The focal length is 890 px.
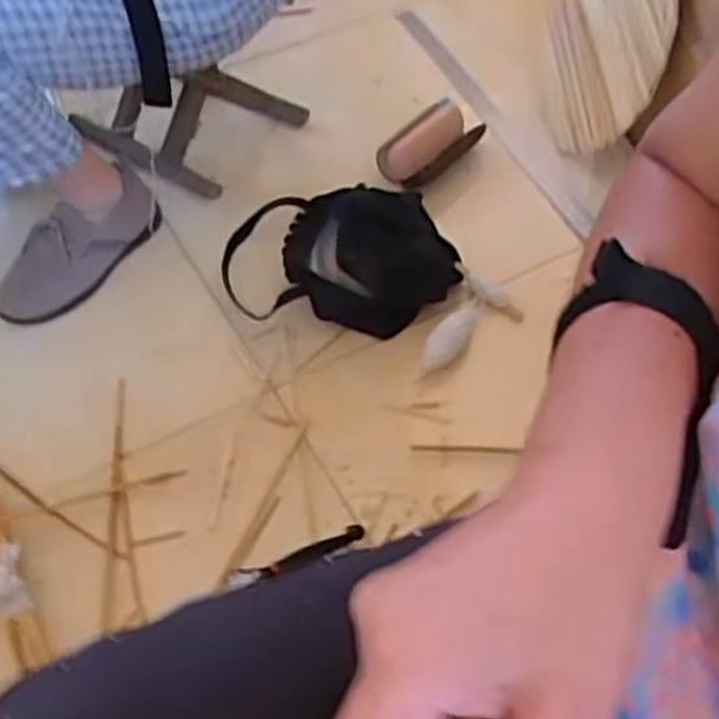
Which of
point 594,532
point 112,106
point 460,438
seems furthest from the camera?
point 112,106

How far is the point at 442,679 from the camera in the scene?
24.4 centimetres

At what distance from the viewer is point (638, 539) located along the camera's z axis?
25.9 cm

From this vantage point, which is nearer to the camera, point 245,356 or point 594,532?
point 594,532

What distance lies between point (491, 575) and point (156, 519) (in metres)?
0.65

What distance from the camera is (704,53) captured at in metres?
1.00

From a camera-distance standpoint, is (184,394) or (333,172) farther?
(333,172)

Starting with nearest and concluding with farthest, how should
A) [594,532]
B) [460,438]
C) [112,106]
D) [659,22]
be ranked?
1. [594,532]
2. [460,438]
3. [659,22]
4. [112,106]

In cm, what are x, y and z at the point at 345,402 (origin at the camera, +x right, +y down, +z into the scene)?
(-1.4, 4.5, 93.4)

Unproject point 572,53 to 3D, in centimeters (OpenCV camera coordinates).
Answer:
(25.1, -36.0, 104.4)

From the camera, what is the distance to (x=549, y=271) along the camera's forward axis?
1030 mm

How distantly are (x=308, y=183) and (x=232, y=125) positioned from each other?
0.14 m

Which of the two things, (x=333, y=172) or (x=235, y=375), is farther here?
(x=333, y=172)

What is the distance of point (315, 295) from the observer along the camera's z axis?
96.2 cm

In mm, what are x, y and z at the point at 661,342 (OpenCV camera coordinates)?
(109, -6, 318)

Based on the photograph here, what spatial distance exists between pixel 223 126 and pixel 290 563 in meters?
0.64

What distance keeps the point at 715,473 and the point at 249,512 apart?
612 mm

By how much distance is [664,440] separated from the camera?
0.28m

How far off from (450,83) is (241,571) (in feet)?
2.81

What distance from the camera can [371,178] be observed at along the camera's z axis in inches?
51.32

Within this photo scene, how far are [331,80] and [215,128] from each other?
205 millimetres

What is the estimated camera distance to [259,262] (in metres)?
1.05

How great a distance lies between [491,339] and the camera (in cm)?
99.7
